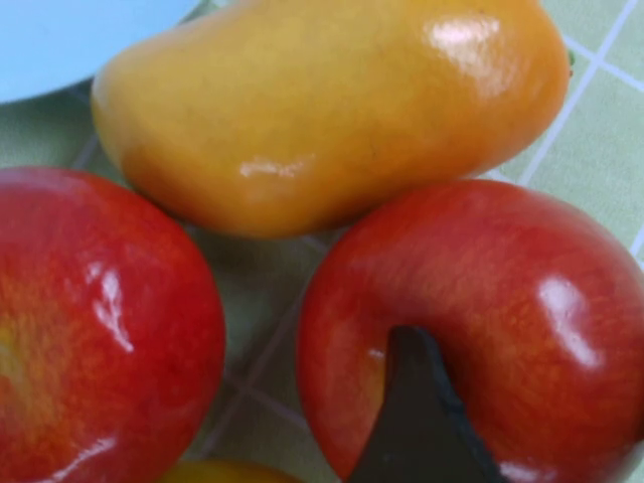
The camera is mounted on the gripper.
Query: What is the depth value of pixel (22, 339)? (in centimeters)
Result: Close to 11.0 cm.
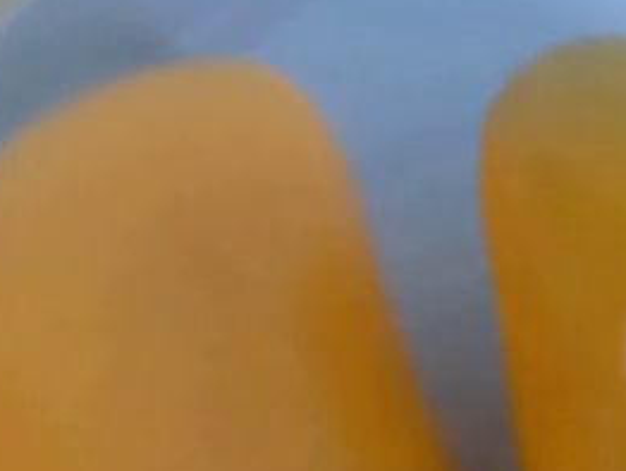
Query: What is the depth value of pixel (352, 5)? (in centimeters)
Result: Close to 20.3 cm.
